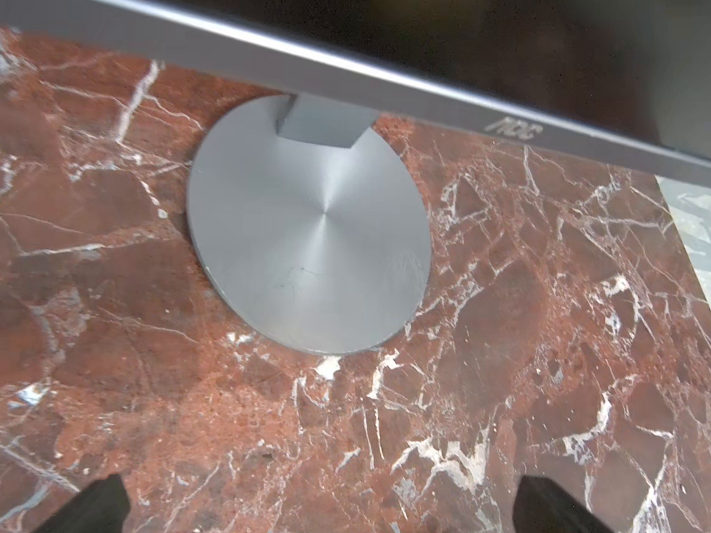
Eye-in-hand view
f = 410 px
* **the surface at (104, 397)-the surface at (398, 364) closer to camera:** The surface at (104, 397).
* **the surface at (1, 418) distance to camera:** 19 cm.
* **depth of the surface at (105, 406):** 21 cm.
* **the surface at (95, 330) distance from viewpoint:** 22 cm.
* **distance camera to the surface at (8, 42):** 25 cm.
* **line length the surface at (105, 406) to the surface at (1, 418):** 5 cm.
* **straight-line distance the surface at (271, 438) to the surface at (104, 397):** 10 cm.
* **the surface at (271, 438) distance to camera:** 25 cm.
